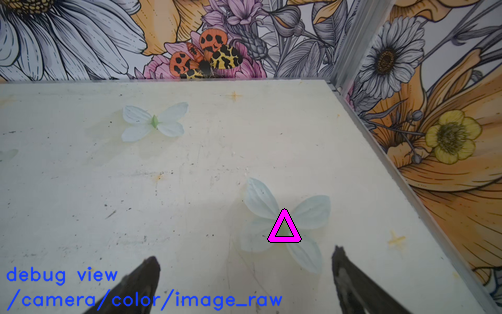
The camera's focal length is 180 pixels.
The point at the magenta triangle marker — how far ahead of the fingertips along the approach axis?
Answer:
The point at the magenta triangle marker is 8.2 centimeters ahead.
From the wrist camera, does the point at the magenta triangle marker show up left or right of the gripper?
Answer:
Right!
